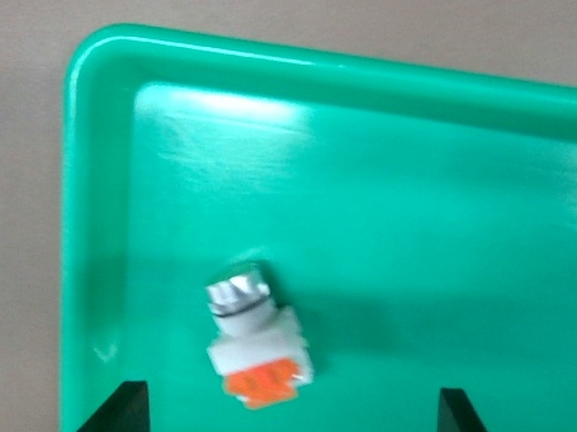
Query: What's the z-distance of the point at (228, 398) from the camera, in millimeters? Number only.
Result: 265
Query: Need depth of the point at (476, 189) from the camera. (in millimeters) Number only.
Result: 222
Query: What's farther from the viewpoint: the point at (548, 126) or the point at (145, 205)?
Result: point at (145, 205)
Query: distance camera the point at (80, 397)
(in millimeters) Number only.
Result: 254
Query: Find the distance between the point at (38, 189) and the camera. (in millimeters) Number only.
Result: 253
Query: Tell me the distance from the camera to the point at (66, 48). (in millimeters) Number only.
Result: 236
